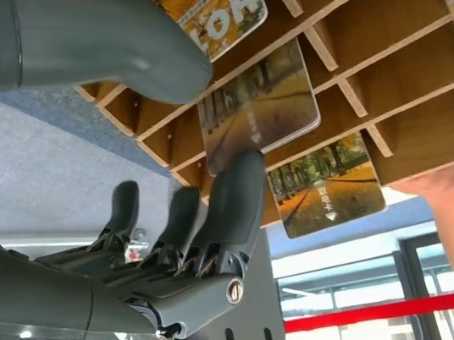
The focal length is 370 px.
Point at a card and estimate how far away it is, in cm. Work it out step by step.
Location: (323, 185)
Endpoints: (276, 202), (374, 170)
Span in pixels = √((374 − 276)² + (202 − 170)²) = 103 px
Physical span ≈ 4.9 cm
Distance = focal length × physical span / span in pixels = 370 × 4.9 / 103 = 17.6 cm
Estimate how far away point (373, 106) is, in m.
0.143
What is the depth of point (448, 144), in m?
0.145
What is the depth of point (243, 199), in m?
0.136
